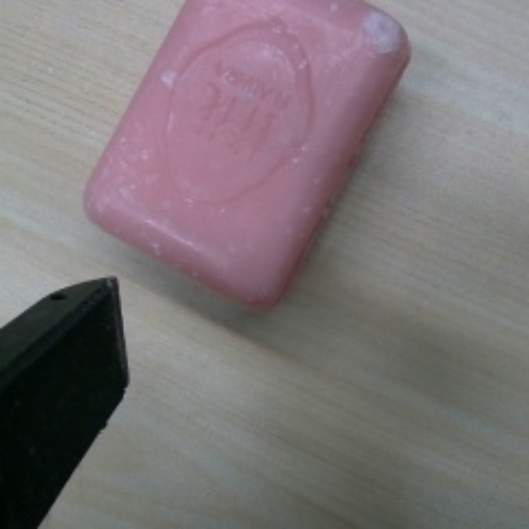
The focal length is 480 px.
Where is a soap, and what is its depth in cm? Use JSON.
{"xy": [247, 137], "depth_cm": 10.7}
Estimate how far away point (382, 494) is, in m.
0.134
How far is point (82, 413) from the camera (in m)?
0.076
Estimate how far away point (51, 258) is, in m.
0.140
